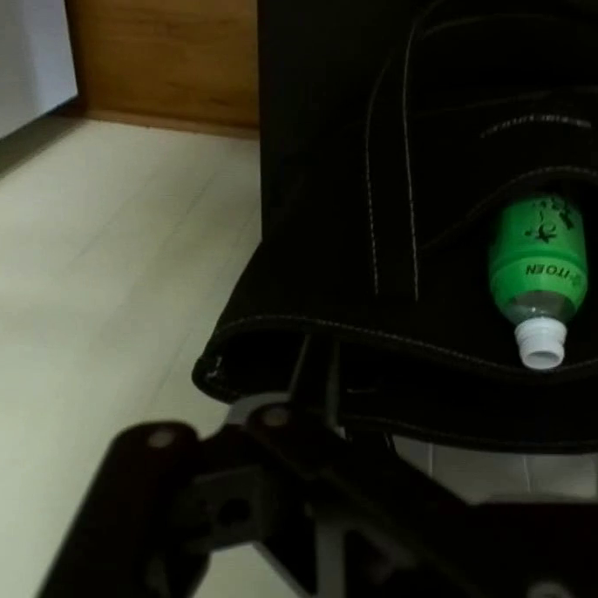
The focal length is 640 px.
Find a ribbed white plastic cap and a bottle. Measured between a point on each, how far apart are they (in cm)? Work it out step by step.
Ribbed white plastic cap: pixel (542, 333), depth: about 39.8 cm
Bottle: pixel (539, 250), depth: about 41.3 cm
Difference in the image plane: about 5.2 cm
Depth difference = 41.3 - 39.8 = 1.5 cm
Total distance = sqrt(difference in the image plane^2 + depth difference^2) = sqrt(5.2^2 + 1.5^2) = 5.4 cm
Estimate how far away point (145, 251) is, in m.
0.796
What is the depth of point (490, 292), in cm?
43.8
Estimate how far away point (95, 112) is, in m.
1.165
